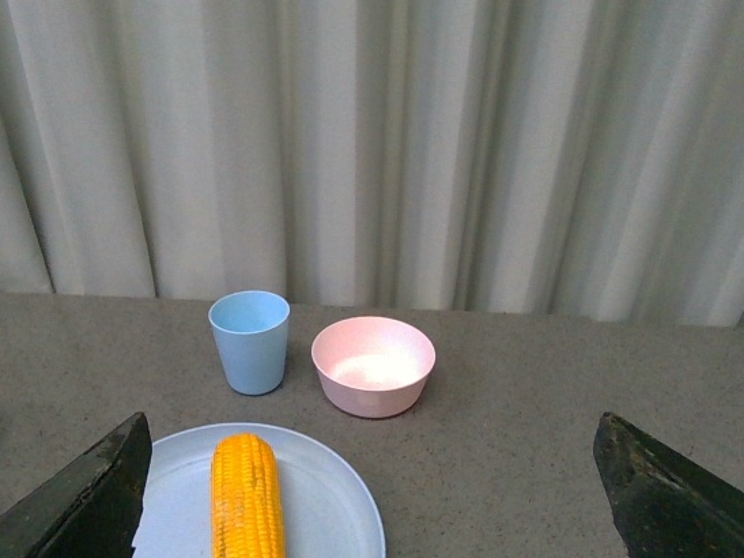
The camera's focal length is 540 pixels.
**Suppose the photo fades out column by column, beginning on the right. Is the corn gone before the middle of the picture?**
No.

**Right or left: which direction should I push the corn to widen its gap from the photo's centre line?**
Left.

